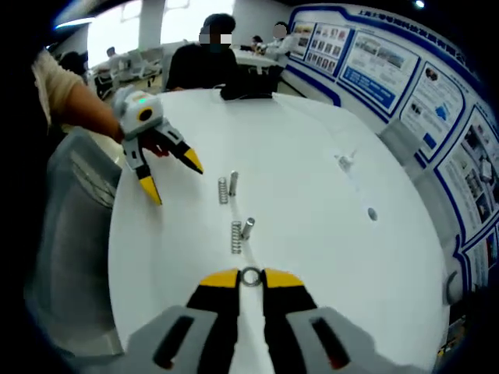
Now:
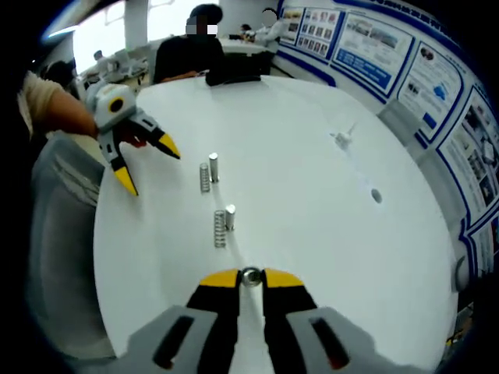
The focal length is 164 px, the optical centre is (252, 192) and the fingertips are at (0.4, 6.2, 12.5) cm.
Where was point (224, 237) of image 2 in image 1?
[240, 245]
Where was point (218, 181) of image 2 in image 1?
[235, 195]
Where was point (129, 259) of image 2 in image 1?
[146, 261]
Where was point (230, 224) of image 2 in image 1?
[246, 234]
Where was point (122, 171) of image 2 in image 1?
[148, 180]
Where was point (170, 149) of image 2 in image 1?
[194, 164]
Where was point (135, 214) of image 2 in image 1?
[154, 220]
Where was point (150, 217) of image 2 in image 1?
[169, 224]
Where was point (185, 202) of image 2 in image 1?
[204, 212]
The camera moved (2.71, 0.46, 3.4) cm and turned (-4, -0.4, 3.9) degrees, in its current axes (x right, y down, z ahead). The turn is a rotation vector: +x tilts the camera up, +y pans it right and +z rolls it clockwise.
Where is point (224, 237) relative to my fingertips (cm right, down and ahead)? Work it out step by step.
In image 1: (240, 245)
Lens distortion: small
Corrected for the turn = (240, 245) rotated by (4, 0.4, -3.9) degrees = (245, 233)
Parallax in x = 245 − 224 = 21 px
Pixels from centre = 245 − 252 = -7 px
Depth = (focal length × move right − pixels from centre × move ahead) / parallax = (164 × 2.71 − (-7) × 3.4) / 21 = (444.44 − (-23.8)) / 21 = 468.24 / 21 = 22.3 cm
Right of the camera ≈ -3.9 cm
Down from the camera ≈ 6.4 cm
Offset = (right, down, depth) − fingertips = (-3.9, 6.4, 22.3) − (0.4, 6.2, 12.5) = (-4.3, 0.2, 9.8) cm
Between the fingers? no
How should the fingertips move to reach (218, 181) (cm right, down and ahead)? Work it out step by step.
In image 1: (235, 195)
Lens distortion: small
Corrected for the turn = (235, 195) rotated by (4, 0.4, -3.9) degrees = (236, 185)
Parallax in x = 236 − 218 = 18 px
Pixels from centre = 236 − 252 = -16 px
Depth = (focal length × move right − pixels from centre × move ahead) / parallax = (164 × 2.71 − (-16) × 3.4) / 18 = (444.44 − (-54.4)) / 18 = 498.84 / 18 = 27.7 cm
Right of the camera = (x − centre x) × depth / focal length = (218 − 252) × 27.7 / 164 = -5.7 cm
Down from the camera = (y − centre y) × depth / focal length = (181 − 192) × 27.7 / 164 = -1.9 cm
Offset = (right, down, depth) − fingertips = (-5.7, -1.9, 27.7) − (0.4, 6.2, 12.5) = (-6.1, -8.1, 15.2) cm
Between the fingers? no
